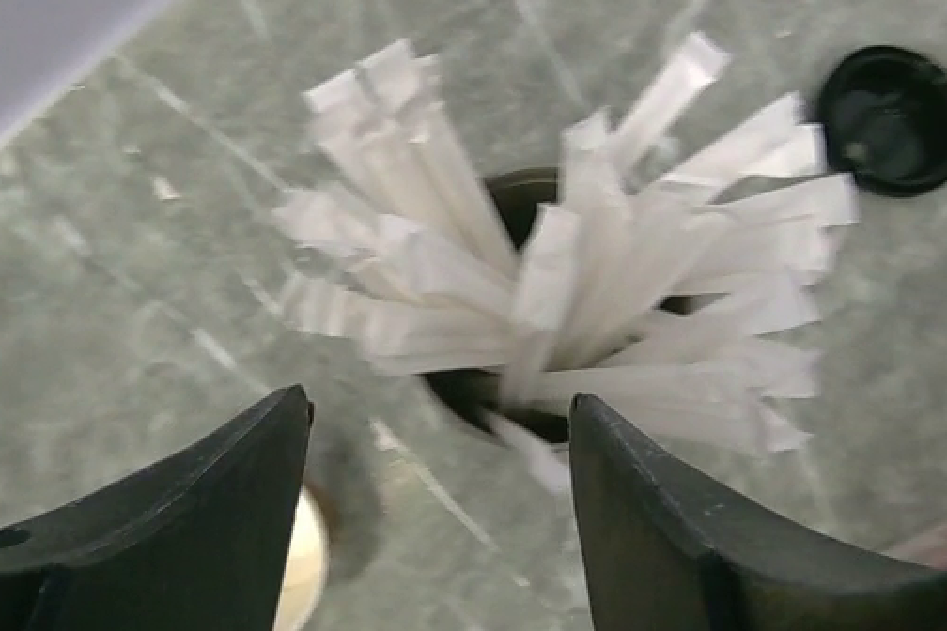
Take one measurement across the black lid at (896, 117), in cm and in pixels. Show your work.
True size ≈ 8.1 cm
Edge pixels: (856, 181), (931, 62)
Apparent size = √((931 - 856)² + (181 - 62)²) = 141 px
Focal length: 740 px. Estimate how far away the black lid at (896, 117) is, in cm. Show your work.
Depth = focal length × true size / apparent size = 740 × 8.1 / 141 = 42.5 cm
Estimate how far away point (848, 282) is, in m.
0.416
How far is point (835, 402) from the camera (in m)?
0.406
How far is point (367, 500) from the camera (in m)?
0.403
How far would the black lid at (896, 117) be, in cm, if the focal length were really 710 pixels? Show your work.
Depth = focal length × true size / apparent size = 710 × 8.1 / 141 = 40.8 cm
